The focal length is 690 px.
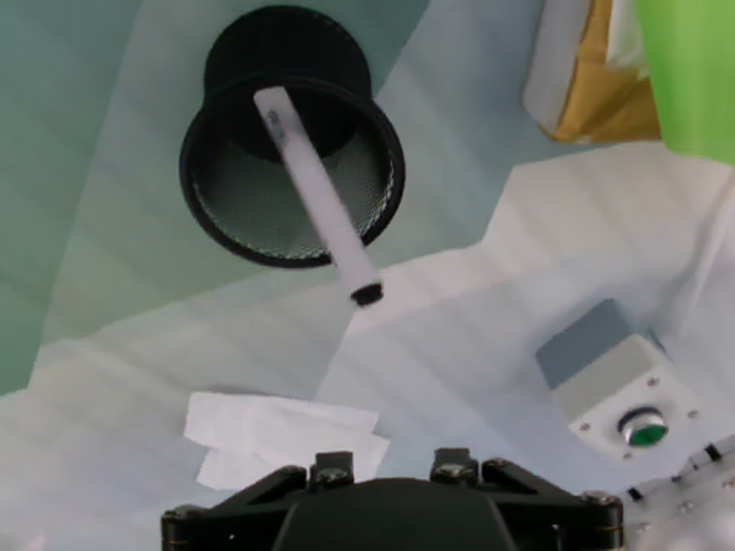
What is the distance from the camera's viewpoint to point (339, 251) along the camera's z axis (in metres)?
0.288

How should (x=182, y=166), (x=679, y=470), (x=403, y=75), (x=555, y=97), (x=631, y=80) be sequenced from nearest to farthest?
(x=182, y=166) < (x=631, y=80) < (x=555, y=97) < (x=403, y=75) < (x=679, y=470)

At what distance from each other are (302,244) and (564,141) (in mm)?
138

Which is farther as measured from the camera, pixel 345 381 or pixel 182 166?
pixel 345 381

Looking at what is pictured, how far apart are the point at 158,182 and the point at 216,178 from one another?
0.079m

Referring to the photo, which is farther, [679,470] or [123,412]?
[679,470]

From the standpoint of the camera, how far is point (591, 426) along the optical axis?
17.73 inches

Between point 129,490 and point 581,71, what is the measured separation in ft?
1.444

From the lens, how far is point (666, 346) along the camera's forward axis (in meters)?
0.512

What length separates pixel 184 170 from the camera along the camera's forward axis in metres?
0.270

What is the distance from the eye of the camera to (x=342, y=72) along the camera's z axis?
28.8 centimetres

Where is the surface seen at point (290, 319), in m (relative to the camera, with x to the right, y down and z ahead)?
(-0.050, 0.028, 0.453)

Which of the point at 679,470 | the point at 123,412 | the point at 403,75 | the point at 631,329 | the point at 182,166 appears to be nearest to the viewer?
the point at 182,166

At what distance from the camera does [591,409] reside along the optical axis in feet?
1.450

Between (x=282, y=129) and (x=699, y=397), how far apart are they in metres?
0.430

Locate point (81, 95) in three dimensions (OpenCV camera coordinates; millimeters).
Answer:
(-140, -88, 349)

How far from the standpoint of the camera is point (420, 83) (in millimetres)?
364

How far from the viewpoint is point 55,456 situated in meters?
0.503

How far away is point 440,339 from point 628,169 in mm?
166

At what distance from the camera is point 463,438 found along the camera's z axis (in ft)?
1.806

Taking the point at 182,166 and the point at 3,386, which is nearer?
the point at 182,166

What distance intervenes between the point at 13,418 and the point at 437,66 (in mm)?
361

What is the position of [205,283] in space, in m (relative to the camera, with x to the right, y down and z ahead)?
(-0.099, 0.005, 0.427)
